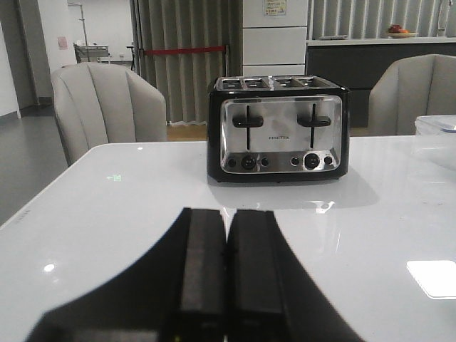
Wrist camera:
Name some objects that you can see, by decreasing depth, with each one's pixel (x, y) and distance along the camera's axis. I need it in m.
- beige chair: [412, 87]; 1.615 m
- beige chair: [95, 104]; 1.580 m
- clear plastic container: [435, 139]; 0.730 m
- black and silver toaster: [293, 127]; 0.620 m

